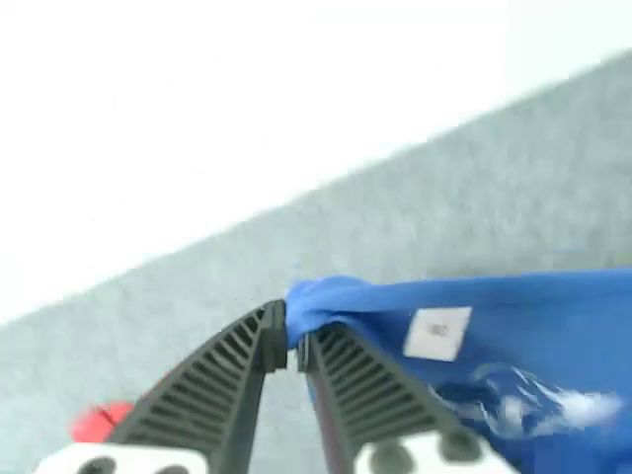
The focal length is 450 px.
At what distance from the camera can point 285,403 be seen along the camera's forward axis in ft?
1.151

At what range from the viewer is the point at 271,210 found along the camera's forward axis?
1.467 feet

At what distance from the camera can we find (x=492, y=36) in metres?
0.477

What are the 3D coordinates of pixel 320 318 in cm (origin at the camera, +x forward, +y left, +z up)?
(12.4, -0.4, -2.4)

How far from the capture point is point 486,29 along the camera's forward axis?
1.541 ft

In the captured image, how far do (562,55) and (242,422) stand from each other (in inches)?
22.24

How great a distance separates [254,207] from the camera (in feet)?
1.495

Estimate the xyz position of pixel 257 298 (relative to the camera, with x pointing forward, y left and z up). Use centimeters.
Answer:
(40.7, 4.6, -6.0)

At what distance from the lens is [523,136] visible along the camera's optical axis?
45.6 centimetres

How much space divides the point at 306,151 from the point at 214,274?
0.155 m

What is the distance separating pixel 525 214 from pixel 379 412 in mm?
376

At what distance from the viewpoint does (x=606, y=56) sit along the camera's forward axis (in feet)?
1.660

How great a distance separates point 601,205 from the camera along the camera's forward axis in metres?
0.410

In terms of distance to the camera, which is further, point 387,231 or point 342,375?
point 387,231

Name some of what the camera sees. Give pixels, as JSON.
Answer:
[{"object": "blue shirt", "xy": [533, 386]}]

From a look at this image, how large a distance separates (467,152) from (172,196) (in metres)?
0.301

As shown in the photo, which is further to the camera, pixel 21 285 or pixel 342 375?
pixel 21 285

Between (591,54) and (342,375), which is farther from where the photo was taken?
(591,54)
